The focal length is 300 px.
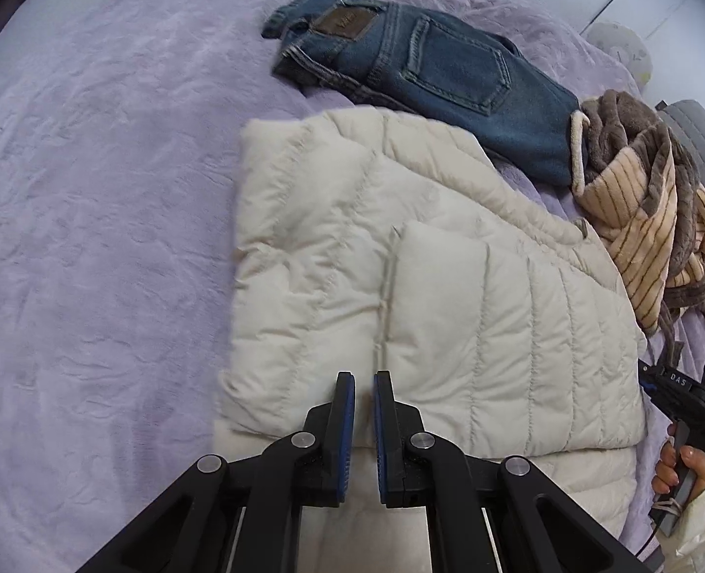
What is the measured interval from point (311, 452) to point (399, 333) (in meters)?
0.084

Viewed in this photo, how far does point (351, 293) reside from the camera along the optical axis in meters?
0.147

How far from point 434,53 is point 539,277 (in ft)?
0.907

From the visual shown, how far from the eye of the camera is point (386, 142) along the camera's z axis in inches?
7.70

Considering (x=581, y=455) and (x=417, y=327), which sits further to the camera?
(x=581, y=455)

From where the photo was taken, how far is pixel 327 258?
146 millimetres

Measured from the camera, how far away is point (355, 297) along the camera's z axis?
0.148 m

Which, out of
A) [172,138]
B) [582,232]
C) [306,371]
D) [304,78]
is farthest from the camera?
[582,232]

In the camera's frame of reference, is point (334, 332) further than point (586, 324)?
No

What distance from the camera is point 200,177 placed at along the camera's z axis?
180 mm

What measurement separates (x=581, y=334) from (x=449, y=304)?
11.3 centimetres

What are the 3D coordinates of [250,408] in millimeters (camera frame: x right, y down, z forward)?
(-44, 51, 117)

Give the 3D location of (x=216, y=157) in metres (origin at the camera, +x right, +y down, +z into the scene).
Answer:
(-0.098, -0.093, 0.188)

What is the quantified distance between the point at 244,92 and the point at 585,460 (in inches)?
16.83

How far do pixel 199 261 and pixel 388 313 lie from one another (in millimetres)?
113

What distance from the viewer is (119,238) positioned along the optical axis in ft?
0.493

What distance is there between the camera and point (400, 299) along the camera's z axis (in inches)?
5.81

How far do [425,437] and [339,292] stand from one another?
0.283 feet

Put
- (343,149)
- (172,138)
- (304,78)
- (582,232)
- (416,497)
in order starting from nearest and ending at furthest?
(416,497), (343,149), (172,138), (304,78), (582,232)

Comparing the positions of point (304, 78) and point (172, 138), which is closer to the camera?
point (172, 138)

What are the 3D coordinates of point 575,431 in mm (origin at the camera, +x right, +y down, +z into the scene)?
(150, 96, 147)

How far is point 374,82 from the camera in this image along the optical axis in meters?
0.237

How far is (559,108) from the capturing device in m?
0.279
